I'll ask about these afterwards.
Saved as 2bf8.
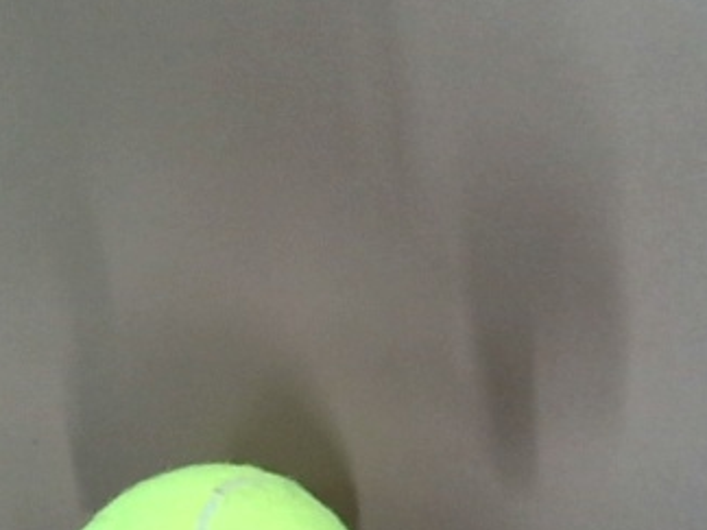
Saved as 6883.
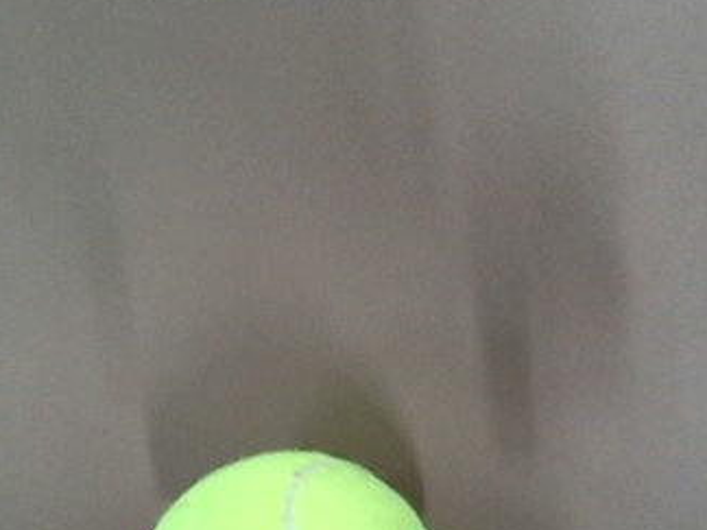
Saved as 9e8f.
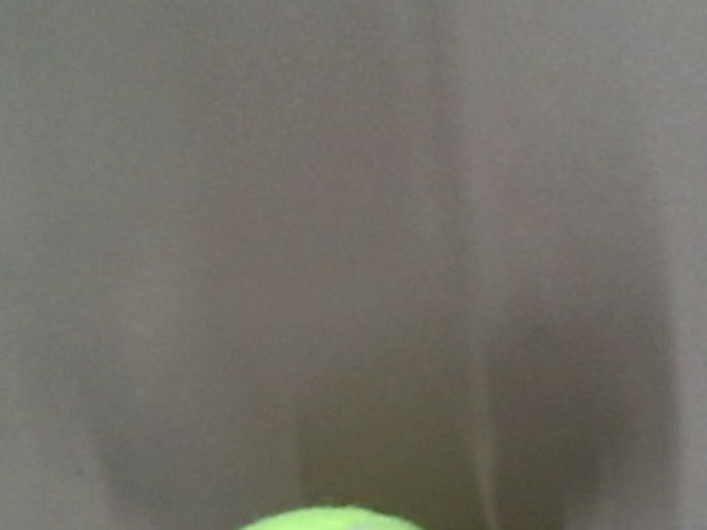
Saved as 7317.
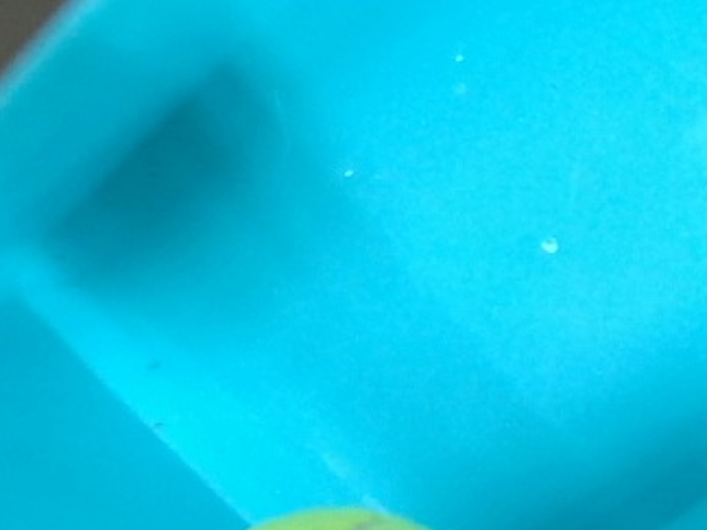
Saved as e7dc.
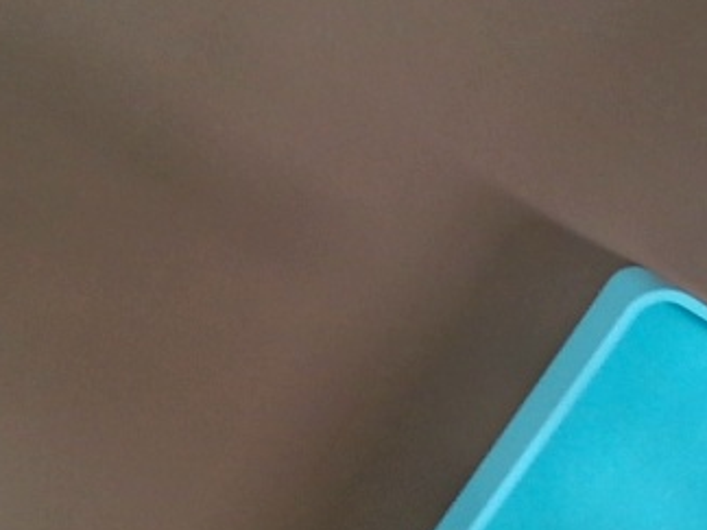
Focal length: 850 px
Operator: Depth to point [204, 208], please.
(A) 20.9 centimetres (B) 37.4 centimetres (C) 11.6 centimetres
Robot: (B)
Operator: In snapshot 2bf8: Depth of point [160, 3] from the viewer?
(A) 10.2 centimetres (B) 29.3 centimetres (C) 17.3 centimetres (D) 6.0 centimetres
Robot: (C)
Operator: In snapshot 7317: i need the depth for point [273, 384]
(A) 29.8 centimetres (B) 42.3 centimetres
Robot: (A)
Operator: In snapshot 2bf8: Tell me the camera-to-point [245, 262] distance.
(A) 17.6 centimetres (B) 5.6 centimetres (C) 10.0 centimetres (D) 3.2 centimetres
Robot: (A)
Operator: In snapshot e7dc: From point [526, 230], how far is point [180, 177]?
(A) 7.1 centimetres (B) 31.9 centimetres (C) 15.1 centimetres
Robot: (C)
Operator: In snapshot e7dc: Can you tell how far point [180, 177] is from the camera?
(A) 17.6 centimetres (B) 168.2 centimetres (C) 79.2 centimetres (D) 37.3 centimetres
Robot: (D)
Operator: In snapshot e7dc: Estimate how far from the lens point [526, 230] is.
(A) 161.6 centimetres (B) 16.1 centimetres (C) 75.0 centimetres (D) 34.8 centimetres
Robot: (D)
